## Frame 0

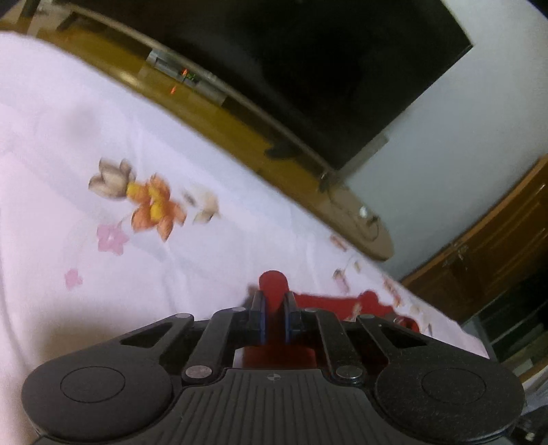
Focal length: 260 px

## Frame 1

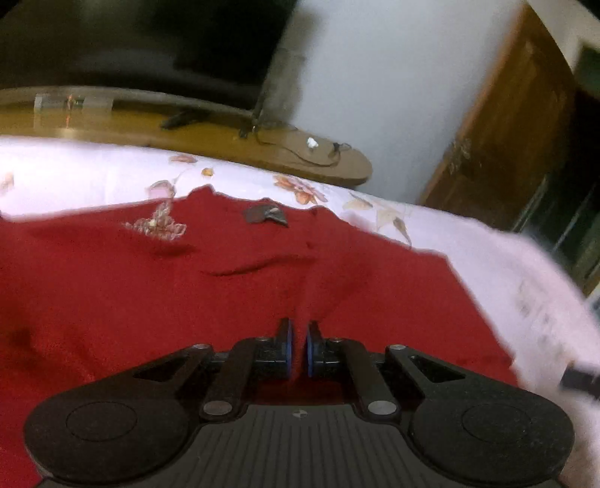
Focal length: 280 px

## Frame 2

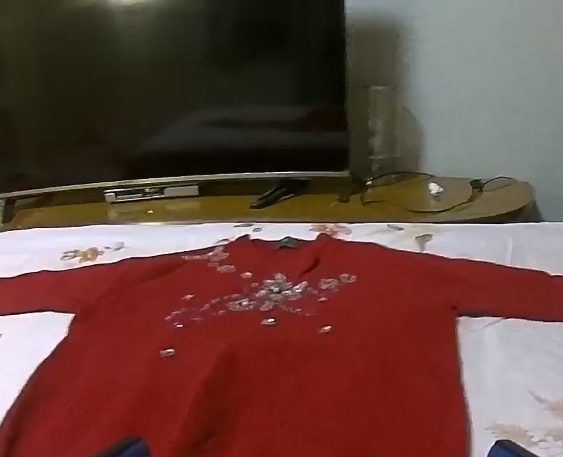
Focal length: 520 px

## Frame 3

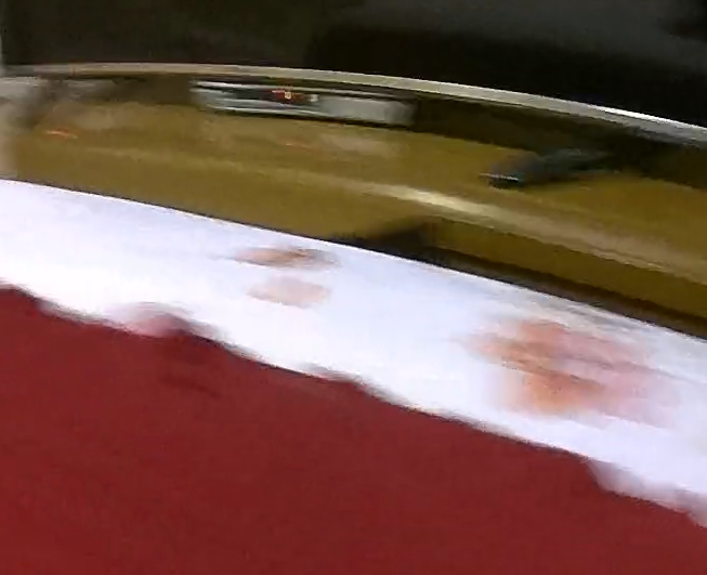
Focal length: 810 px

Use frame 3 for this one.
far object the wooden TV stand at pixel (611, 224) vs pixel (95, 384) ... wooden TV stand at pixel (611, 224)
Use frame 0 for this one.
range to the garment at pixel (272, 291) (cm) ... 15.8
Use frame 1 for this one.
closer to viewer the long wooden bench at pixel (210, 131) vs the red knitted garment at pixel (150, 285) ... red knitted garment
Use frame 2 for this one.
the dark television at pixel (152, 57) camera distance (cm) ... 124.5
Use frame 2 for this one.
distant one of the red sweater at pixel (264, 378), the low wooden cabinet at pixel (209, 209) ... low wooden cabinet
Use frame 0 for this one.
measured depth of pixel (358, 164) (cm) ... 95.5
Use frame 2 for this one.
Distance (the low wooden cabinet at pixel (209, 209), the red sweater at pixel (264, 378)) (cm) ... 84.1
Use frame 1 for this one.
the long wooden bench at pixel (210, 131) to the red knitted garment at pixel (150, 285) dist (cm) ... 52.2
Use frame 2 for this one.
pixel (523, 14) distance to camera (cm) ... 126.4
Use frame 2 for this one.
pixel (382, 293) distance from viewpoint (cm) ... 58.1
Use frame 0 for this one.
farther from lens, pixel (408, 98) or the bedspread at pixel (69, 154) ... pixel (408, 98)
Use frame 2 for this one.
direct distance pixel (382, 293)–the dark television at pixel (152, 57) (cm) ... 94.8
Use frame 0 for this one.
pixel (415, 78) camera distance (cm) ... 51.1
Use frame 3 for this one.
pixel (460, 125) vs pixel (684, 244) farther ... pixel (460, 125)
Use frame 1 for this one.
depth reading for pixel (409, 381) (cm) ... 7.0
